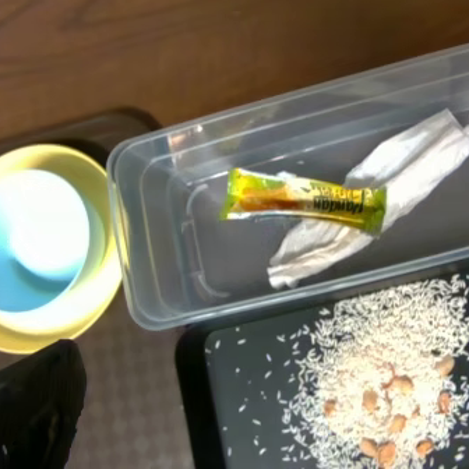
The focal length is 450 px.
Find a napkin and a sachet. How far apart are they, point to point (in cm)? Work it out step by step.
Napkin: at (390, 196), depth ≈ 35.8 cm
Sachet: at (304, 200), depth ≈ 36.6 cm
Offset across the image ≈ 6.7 cm
Depth offset = 36.6 - 35.8 = 0.8 cm
Straight-line distance = √(offset across the image² + depth offset²) = √(6.7² + 0.8²) = 6.7 cm
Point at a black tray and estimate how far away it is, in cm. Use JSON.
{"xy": [208, 384], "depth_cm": 37.9}
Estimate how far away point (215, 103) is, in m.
0.423
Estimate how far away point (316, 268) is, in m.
0.364
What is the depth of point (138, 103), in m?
0.434
